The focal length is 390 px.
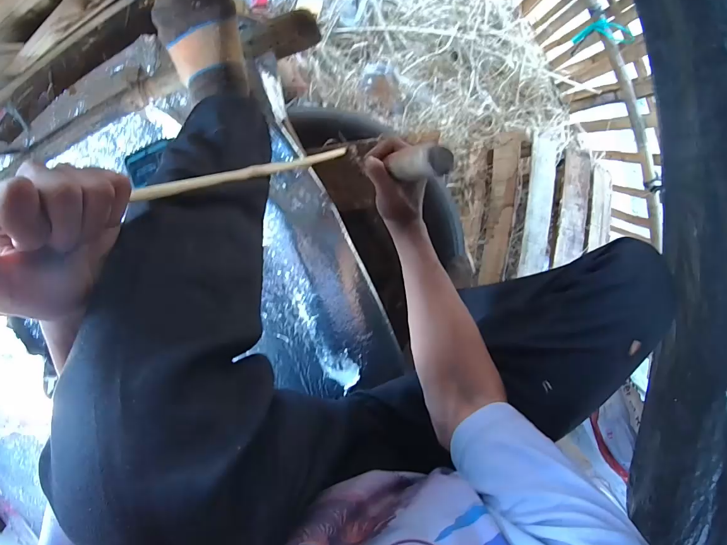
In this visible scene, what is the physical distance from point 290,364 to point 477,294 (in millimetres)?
291

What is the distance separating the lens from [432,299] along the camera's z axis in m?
0.418

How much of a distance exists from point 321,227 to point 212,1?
1.014 ft

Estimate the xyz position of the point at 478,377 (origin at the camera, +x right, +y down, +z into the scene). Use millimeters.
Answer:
(121, 106, 376)

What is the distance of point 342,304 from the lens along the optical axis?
52.3 cm

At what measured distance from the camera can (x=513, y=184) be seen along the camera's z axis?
0.796 meters

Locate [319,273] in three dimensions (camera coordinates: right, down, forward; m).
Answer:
(-0.058, 0.001, 0.508)

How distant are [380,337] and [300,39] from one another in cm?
43.3

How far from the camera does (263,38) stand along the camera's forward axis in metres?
0.433

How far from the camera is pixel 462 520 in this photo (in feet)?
0.797

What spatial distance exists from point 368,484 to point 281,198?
0.354 meters

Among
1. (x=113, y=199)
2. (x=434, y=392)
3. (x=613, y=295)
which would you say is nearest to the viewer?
(x=113, y=199)

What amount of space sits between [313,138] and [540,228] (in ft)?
1.734

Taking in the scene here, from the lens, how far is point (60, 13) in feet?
0.882

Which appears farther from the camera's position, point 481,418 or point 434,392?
point 434,392

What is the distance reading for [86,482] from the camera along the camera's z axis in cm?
10.2

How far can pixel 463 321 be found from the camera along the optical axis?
406mm

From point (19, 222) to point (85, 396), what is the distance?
7.7 cm

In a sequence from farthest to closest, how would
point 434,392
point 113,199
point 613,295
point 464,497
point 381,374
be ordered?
point 381,374 → point 434,392 → point 613,295 → point 464,497 → point 113,199

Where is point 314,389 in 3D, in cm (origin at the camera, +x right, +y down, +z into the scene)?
(-6.8, 17.2, 55.2)

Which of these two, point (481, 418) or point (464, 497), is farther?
point (481, 418)

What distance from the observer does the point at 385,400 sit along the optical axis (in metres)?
0.465

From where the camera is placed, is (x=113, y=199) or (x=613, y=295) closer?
(x=113, y=199)
